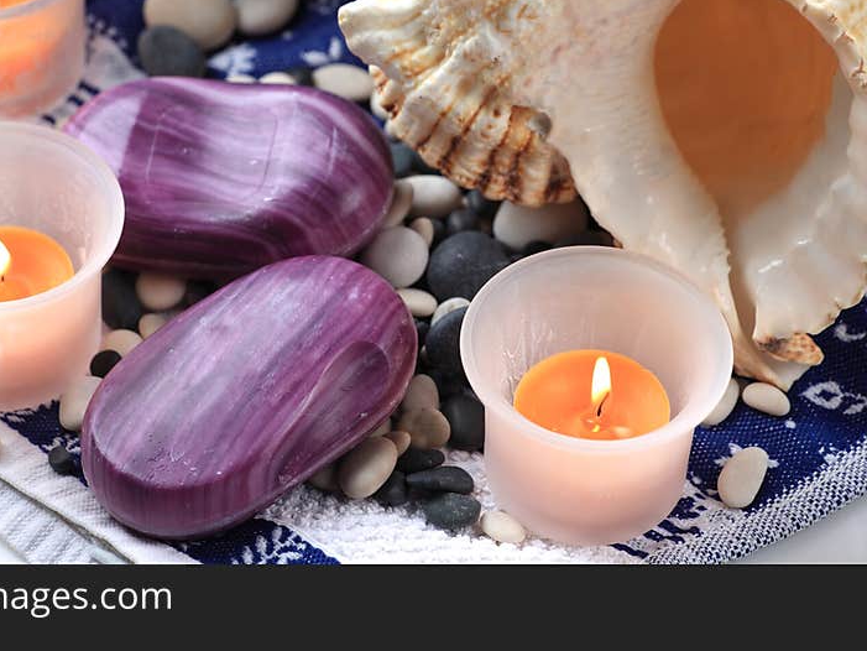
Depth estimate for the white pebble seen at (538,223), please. Estimated at 71.2 cm.
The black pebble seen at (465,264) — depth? 70.3 cm or so.
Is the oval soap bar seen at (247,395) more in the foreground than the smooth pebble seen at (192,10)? yes
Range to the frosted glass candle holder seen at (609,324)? The frosted glass candle holder seen at (609,324) sits about 67.6 cm away.
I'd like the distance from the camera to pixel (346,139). The depth is 70.6 cm.
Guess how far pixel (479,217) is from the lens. Around 72.7 cm.
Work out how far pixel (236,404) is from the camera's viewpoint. About 64.3 cm.
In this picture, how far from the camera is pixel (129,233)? Looks like 69.9 cm.
